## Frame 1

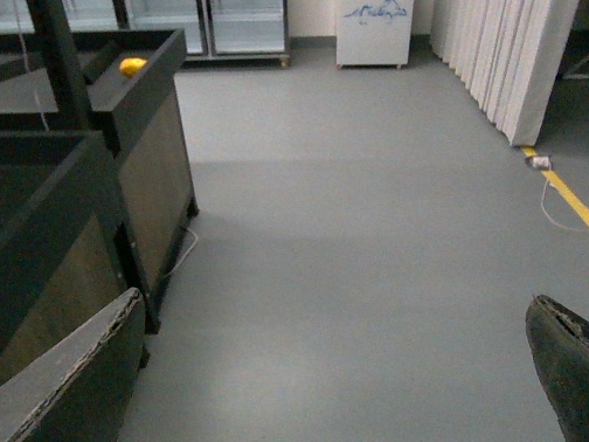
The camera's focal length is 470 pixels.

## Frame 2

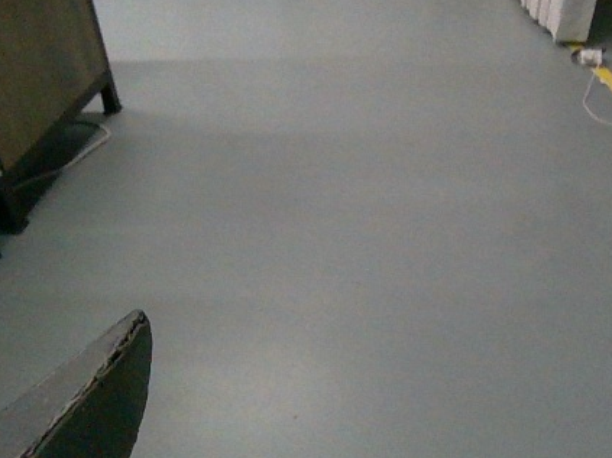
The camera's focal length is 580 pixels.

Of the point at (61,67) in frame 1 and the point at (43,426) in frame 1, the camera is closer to the point at (43,426) in frame 1.
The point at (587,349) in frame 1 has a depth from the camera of 8 cm.
